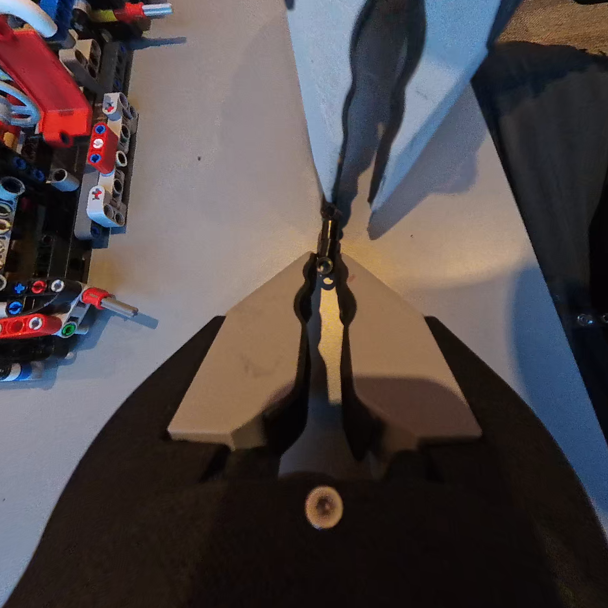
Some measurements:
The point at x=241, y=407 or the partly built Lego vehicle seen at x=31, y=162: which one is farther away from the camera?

partly built Lego vehicle seen at x=31, y=162

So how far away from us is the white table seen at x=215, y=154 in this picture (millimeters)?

172

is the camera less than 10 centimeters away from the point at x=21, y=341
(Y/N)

N.

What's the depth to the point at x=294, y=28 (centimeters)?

9.6

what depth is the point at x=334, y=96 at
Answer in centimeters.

10.4

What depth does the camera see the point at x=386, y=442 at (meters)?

0.069

